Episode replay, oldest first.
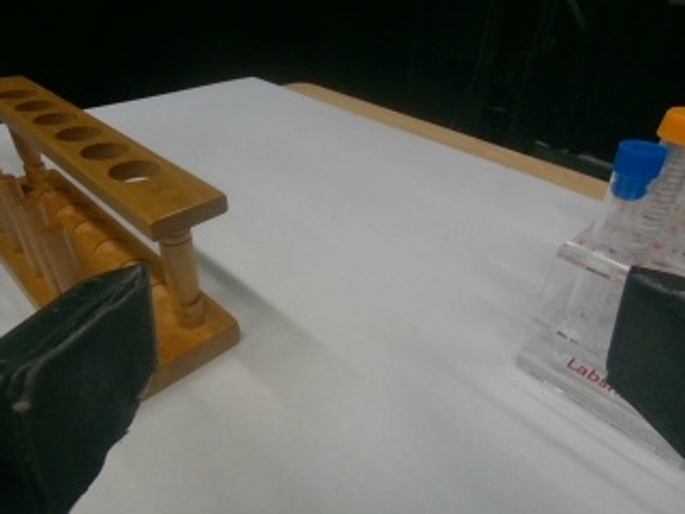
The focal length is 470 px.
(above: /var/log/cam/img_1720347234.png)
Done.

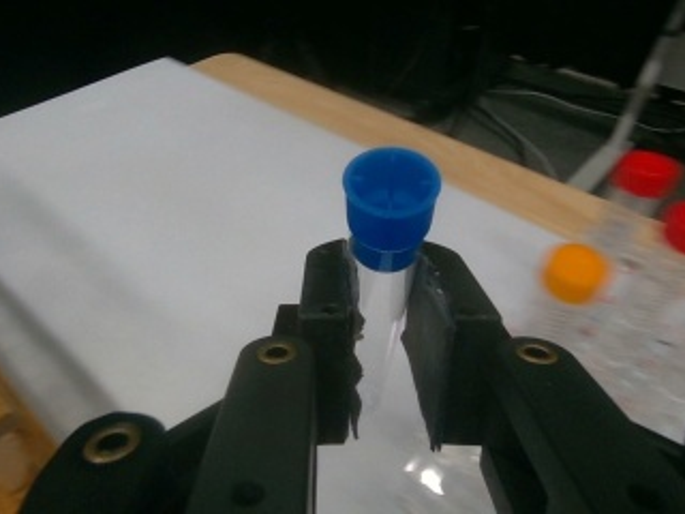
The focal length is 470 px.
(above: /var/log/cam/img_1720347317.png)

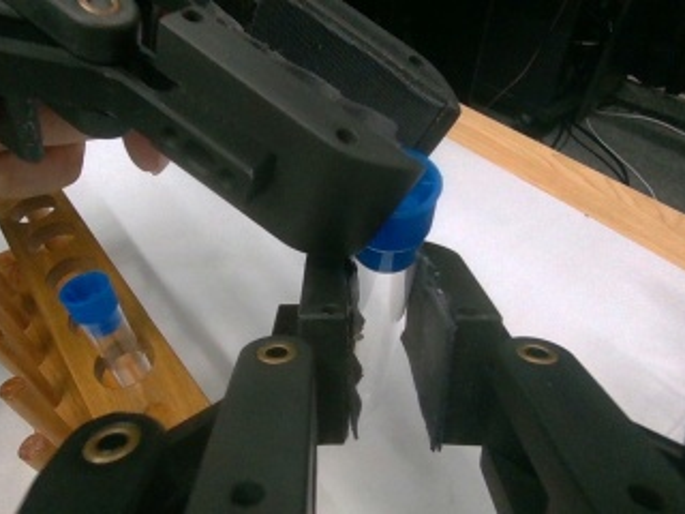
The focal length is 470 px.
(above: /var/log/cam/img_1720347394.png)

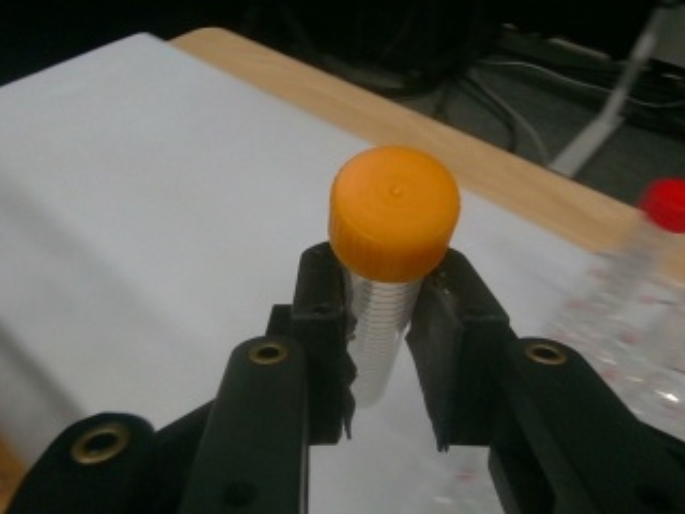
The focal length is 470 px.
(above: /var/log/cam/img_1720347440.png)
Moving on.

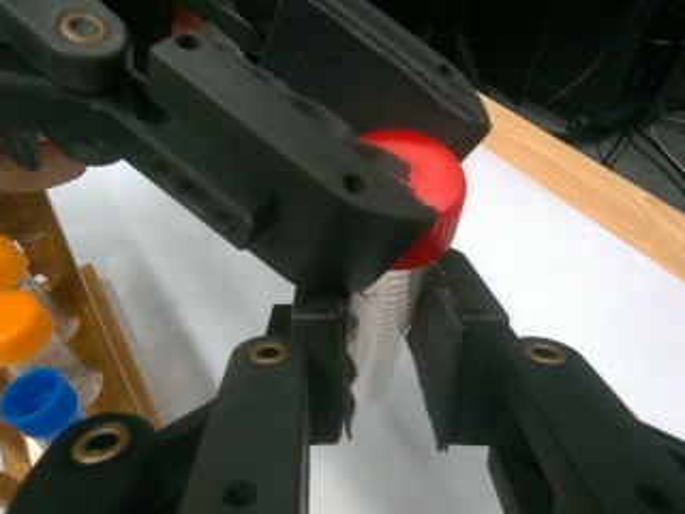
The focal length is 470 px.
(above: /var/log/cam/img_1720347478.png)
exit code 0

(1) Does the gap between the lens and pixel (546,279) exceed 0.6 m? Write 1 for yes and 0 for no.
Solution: 0
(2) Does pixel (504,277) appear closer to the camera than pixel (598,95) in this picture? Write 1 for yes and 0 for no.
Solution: 1
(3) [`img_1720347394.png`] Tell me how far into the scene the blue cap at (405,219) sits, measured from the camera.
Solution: 0.070 m
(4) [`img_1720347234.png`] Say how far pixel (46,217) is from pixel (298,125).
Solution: 0.344 m
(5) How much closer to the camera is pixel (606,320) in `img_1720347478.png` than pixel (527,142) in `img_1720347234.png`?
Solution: 1.699 m
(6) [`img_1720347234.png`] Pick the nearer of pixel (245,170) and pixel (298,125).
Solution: pixel (245,170)
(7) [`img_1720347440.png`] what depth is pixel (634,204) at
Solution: 1.321 m
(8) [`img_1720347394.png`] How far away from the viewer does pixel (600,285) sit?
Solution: 0.323 m
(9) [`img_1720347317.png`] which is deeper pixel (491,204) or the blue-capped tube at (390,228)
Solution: pixel (491,204)
